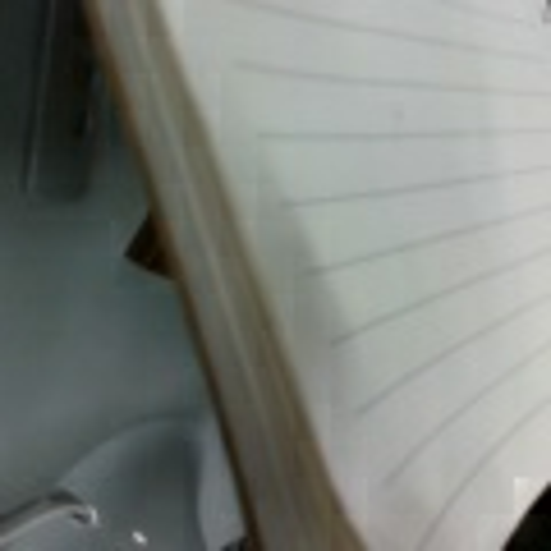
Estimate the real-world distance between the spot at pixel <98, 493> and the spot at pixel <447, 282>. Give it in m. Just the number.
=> 0.269
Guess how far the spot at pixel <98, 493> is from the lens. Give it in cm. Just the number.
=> 32.9
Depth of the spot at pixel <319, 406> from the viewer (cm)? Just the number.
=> 7.4
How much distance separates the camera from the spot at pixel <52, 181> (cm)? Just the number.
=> 23.7
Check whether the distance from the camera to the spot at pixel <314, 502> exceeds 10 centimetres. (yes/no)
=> no
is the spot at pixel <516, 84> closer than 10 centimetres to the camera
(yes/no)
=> no
